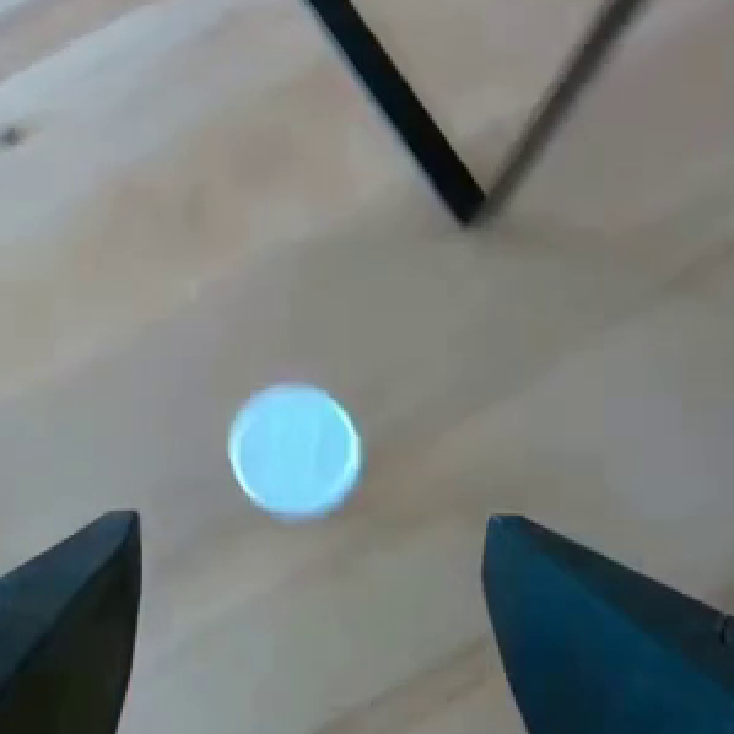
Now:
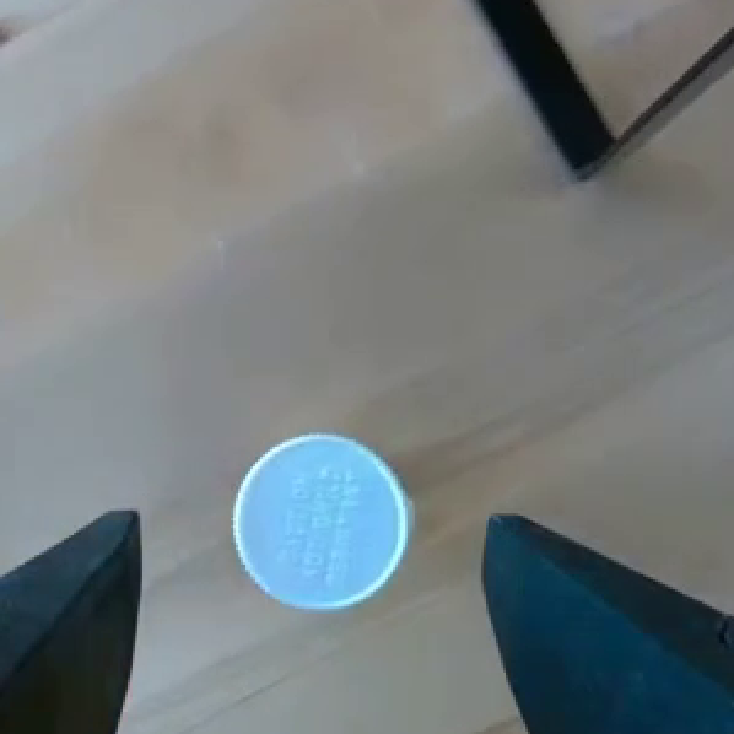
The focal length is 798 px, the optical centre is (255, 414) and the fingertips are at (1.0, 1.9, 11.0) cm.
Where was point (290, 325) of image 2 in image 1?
[254, 351]
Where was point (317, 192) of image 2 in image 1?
[270, 248]
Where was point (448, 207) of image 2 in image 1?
[370, 254]
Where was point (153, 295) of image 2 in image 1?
[142, 332]
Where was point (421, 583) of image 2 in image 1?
[372, 550]
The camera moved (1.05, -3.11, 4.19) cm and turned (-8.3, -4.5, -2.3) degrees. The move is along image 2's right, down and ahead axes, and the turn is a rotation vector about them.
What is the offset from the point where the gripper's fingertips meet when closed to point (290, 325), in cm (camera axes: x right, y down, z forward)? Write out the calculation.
Same point in image 1: (254, 351)
Lens distortion: small
Without the rotation = (254, 351) rotated by (8.3, 4.5, 2.3) degrees = (323, 233)
Disparity in y = 233 − 325 = -92 px
Pixels from centre = 233 − 414 = -181 px
Depth = (focal length × move down − pixels from centre × move ahead) / disparity = (798 × (-3.11) − (-181) × 4.19) / (-92) = (-2481.78 − (-758.39)) / (-92) = -1723.39 / (-92) = 18.7 cm
Right of the camera = (x − centre x) × depth / focal length = (290 − 255) × 18.7 / 798 = 0.8 cm
Down from the camera = (y − centre y) × depth / focal length = (325 − 414) × 18.7 / 798 = -2.1 cm
Offset = (right, down, depth) − fingertips = (0.8, -2.1, 18.7) − (1.0, 1.9, 11.0) = (-0.2, -4.0, 7.7) cm
If I closed now, would that point be between the fingertips? no
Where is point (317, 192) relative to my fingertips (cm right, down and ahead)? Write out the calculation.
Same point in image 1: (270, 248)
Lens distortion: small
Without the rotation = (270, 248) rotated by (8.3, 4.5, 2.3) degrees = (344, 124)
Disparity in y = 124 − 192 = -68 px
Pixels from centre = 124 − 414 = -290 px
Depth = (focal length × move down − pixels from centre × move ahead) / disparity = (798 × (-3.11) − (-290) × 4.19) / (-68) = (-2481.78 − (-1215.1)) / (-68) = -1266.68 / (-68) = 18.6 cm
Right of the camera = (x − centre x) × depth / focal length = (317 − 255) × 18.6 / 798 = 1.4 cm
Down from the camera = (y − centre y) × depth / focal length = (192 − 414) × 18.6 / 798 = -5.2 cm
Offset = (right, down, depth) − fingertips = (1.4, -5.2, 18.6) − (1.0, 1.9, 11.0) = (0.4, -7.1, 7.6) cm
If I closed now, would that point be between the fingertips? no
